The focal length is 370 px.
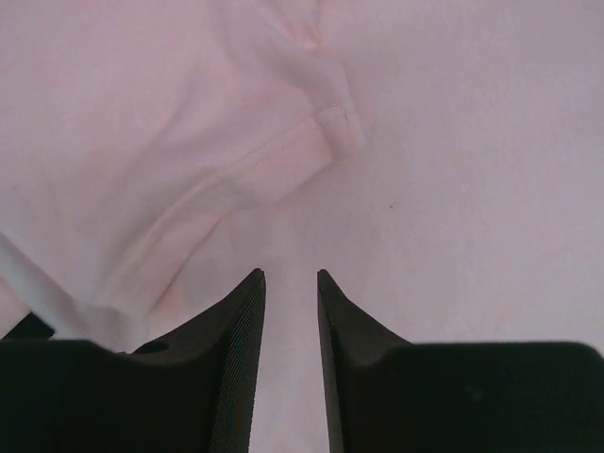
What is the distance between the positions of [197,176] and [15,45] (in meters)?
0.09

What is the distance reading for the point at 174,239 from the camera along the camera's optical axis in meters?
0.19

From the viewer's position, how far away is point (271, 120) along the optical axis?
0.18 m

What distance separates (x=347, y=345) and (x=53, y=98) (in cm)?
17.2

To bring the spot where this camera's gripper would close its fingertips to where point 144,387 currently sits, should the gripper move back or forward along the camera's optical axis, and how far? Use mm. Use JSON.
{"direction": "back", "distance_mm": 103}

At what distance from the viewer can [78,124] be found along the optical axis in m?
0.17

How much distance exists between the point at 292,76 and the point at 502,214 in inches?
5.54

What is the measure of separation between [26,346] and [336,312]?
73 mm

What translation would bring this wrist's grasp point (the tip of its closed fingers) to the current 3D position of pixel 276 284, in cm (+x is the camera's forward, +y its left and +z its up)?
(5.5, 1.0, -1.3)

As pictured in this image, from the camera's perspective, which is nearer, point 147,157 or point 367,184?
point 147,157

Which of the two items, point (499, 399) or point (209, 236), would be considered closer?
point (499, 399)

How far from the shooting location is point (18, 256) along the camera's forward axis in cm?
18.0

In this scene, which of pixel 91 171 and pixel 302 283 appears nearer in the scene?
pixel 91 171

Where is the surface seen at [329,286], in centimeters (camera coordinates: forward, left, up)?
(12.1, -0.8, -1.8)

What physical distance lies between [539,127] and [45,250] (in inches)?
10.44

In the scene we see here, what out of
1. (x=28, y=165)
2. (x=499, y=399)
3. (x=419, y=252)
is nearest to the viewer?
(x=499, y=399)

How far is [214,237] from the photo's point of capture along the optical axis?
190mm

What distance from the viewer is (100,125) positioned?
0.17 m

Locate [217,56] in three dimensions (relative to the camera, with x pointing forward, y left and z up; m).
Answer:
(0.170, 0.040, 0.081)

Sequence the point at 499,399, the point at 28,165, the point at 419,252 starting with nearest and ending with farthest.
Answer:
1. the point at 499,399
2. the point at 28,165
3. the point at 419,252

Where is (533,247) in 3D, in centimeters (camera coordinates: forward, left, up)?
(22.1, -13.8, -1.0)

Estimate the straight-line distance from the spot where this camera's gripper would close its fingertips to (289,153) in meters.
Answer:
0.07

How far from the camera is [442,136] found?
194 mm

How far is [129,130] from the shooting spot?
172 mm

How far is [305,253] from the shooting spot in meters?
0.20

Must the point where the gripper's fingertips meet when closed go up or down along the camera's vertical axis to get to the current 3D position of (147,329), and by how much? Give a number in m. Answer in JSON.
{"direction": "down", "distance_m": 0.037}

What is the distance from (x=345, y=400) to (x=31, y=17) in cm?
19.5
